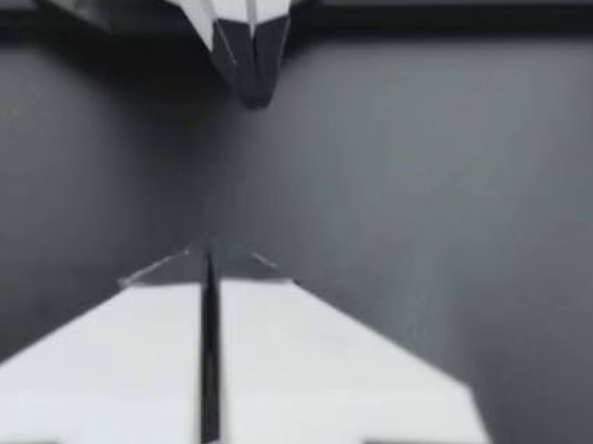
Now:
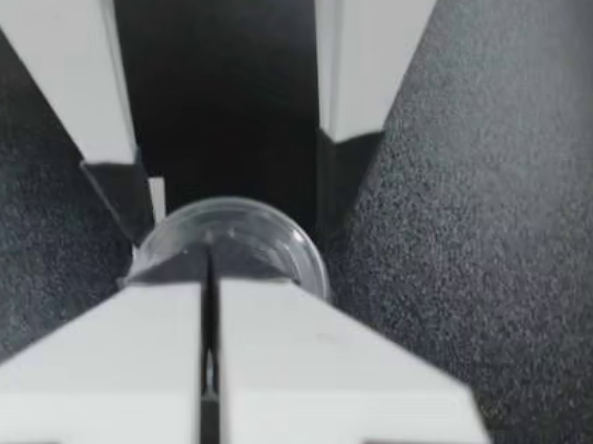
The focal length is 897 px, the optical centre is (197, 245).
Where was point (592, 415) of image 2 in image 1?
out of view
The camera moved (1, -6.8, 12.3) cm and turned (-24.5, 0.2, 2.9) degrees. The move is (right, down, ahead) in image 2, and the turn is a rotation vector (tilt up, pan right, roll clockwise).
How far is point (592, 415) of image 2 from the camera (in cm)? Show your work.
Same point in image 1: out of view, so can't triangulate
Depth ≈ 21.1 cm
